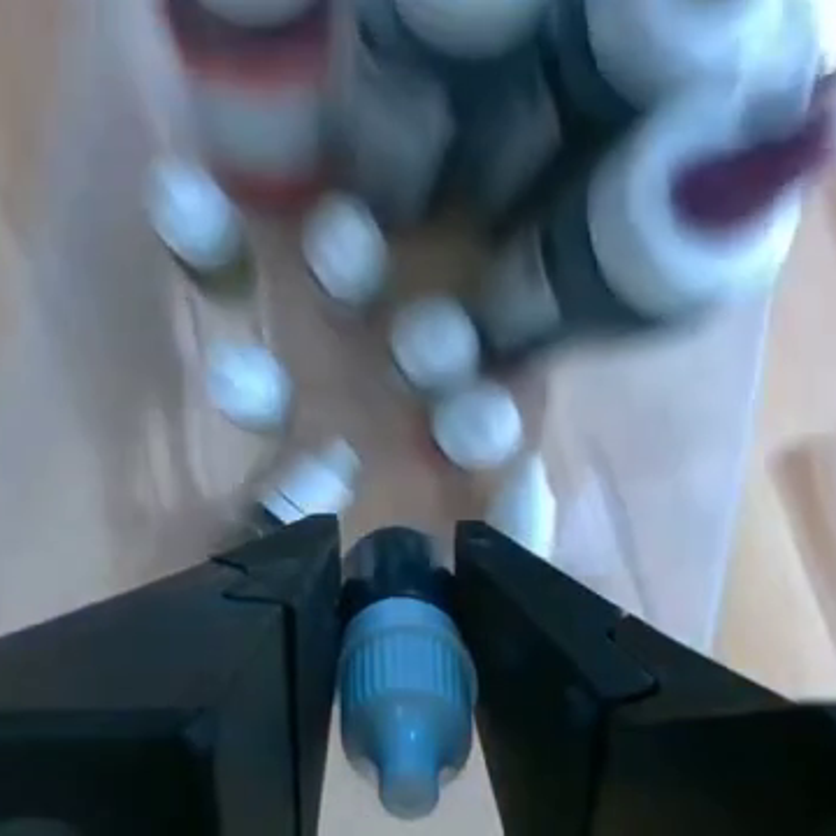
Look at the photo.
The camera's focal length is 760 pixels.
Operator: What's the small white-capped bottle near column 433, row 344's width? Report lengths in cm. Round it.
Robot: 2
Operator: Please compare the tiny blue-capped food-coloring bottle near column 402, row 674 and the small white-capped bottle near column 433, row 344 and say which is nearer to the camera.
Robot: tiny blue-capped food-coloring bottle
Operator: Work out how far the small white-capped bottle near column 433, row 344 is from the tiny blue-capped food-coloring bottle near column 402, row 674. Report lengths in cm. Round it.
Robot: 10
